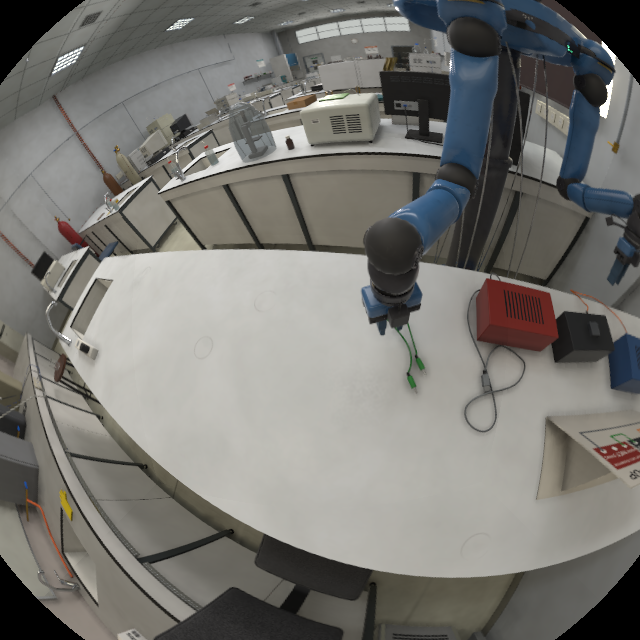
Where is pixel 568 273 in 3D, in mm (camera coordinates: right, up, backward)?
(1641, 307, -944)

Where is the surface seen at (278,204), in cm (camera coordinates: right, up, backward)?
(-29.7, 82.6, -155.8)

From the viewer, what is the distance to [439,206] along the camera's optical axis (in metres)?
0.312

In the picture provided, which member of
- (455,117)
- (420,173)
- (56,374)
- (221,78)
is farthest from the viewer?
(221,78)

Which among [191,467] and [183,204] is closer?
[191,467]

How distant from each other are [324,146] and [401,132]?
502mm

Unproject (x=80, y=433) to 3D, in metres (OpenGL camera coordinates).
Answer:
(-1.901, -0.901, -1.051)

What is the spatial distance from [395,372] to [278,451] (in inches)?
11.92

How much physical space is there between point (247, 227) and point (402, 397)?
6.021 feet

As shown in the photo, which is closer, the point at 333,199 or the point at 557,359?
the point at 557,359

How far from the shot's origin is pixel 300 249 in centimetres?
203.2

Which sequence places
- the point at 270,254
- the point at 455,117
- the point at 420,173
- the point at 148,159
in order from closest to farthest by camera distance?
the point at 455,117
the point at 270,254
the point at 420,173
the point at 148,159

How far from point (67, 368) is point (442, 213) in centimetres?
482.9

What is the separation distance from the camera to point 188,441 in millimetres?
500

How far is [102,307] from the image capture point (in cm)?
93.9

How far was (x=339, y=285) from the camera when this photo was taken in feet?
2.048

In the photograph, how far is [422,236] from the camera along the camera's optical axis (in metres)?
0.275

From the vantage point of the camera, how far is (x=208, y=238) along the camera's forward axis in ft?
7.056

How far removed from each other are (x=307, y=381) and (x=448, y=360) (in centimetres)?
31.6

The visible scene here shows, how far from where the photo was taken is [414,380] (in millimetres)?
465

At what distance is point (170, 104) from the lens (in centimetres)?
372.8

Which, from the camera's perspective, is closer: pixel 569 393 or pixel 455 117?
pixel 455 117

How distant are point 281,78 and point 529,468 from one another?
12700 mm
